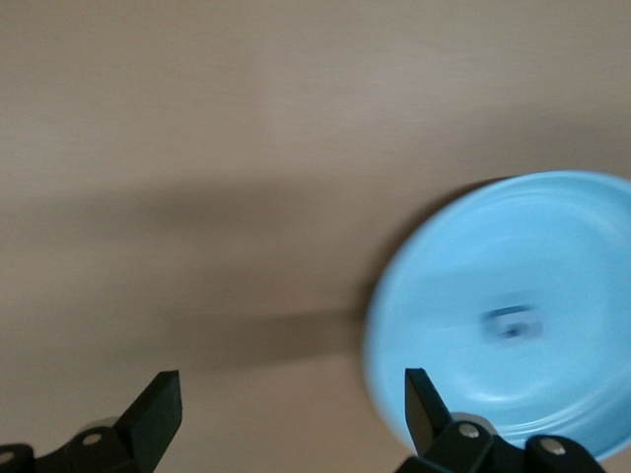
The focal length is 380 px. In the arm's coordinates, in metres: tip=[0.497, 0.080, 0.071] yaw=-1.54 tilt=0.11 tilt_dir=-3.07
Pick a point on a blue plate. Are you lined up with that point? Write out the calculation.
Blue plate: pixel (552, 257)
Spot straight below the gripper: (298, 305)
Offset right in the image: about 0.158 m
Offset up in the image: about 0.029 m
Image right, in the arm's axes = (cos(yaw), sin(yaw)) = (cos(-1.54), sin(-1.54)) = (0.031, -1.000)
Image up, in the arm's axes = (-sin(yaw), cos(yaw)) = (1.000, 0.031)
Move = offset right * image right + offset up * image up = 0.158 * (0.031, -1.000) + 0.029 * (1.000, 0.031) = (0.034, -0.157) m
Goal = tip + move = (0.497, 0.080) + (0.034, -0.157) = (0.531, -0.077) m
Distance to move = sqrt(0.034^2 + (-0.157)^2) = 0.161 m
Lined up (within 0.02 m)? 0.161 >= 0.02, so no
